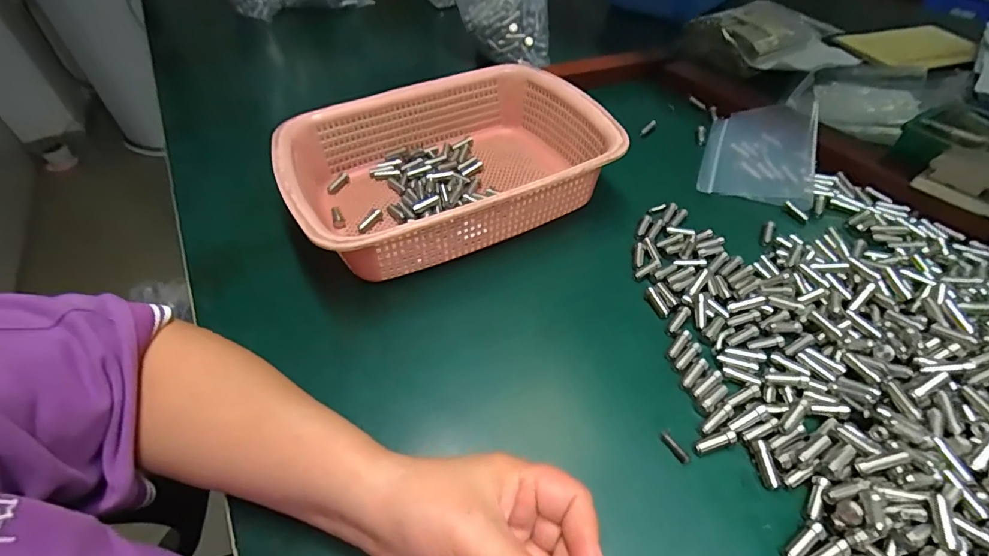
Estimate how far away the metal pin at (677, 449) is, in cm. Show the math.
Endpoints: (661, 432), (688, 463)
Real span ≈ 2.6 cm
Apparent span = sqrt((688 - 661)^2 + (463 - 432)^2) = 41 px
Focal length ≈ 460 px
Depth = focal length * real span / apparent span = 460 * 2.6 / 41 = 29.2 cm
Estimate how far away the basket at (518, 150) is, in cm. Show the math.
Endpoints: (289, 213), (615, 119)
Real span ≈ 33.1 cm
Apparent span = sqrt((615 - 289)^2 + (213 - 119)^2) = 339 px
Depth = focal length * real span / apparent span = 460 * 33.1 / 339 = 44.9 cm
